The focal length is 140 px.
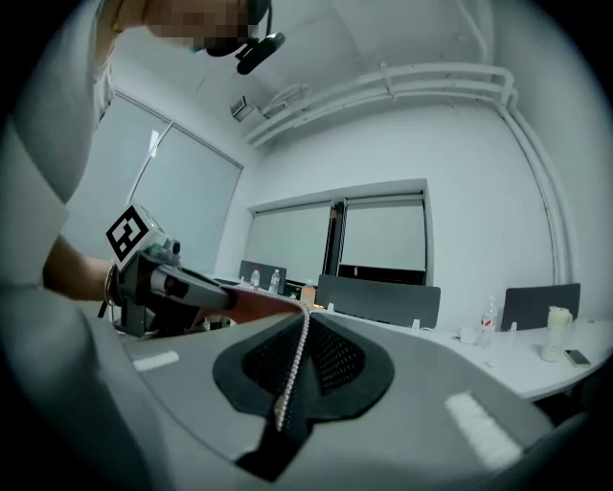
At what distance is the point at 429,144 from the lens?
86.1 cm

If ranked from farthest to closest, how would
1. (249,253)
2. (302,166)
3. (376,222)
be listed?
(249,253)
(302,166)
(376,222)

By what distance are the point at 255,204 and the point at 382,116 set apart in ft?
6.247

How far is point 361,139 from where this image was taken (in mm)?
1246

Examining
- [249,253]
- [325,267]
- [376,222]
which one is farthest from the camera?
[249,253]

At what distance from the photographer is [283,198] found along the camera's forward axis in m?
1.612

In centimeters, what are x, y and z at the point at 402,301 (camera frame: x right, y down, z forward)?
(54.5, 34.7, 71.6)

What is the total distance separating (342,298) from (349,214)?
2.551ft

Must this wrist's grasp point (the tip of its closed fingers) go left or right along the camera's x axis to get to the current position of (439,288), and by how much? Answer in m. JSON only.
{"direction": "right", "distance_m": 0.727}

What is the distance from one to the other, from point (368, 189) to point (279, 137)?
1.963 metres

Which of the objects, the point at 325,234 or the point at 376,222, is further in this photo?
the point at 325,234

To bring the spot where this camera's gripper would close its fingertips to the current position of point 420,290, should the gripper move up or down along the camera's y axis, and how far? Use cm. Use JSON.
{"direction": "down", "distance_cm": 22.0}

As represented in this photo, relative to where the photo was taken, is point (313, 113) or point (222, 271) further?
point (222, 271)

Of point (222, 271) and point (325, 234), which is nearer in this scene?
point (325, 234)

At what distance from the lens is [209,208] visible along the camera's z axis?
62.40 inches

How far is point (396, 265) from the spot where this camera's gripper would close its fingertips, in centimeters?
114.1

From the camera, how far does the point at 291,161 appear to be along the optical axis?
68.59 inches

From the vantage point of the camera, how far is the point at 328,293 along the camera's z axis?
38.95 inches

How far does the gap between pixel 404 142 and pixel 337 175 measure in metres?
0.691

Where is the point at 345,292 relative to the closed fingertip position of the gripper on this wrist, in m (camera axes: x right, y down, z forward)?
(0.253, 0.291, 0.817)

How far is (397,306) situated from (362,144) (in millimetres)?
1429

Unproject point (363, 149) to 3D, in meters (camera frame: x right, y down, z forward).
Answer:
(0.528, -0.892, 1.205)

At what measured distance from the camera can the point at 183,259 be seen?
1.340 m

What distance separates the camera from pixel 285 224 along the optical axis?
5.498 ft

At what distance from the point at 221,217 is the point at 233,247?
0.438 m

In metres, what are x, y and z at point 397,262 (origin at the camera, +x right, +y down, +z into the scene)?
(0.684, 0.159, 1.013)

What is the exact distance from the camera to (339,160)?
1319 mm
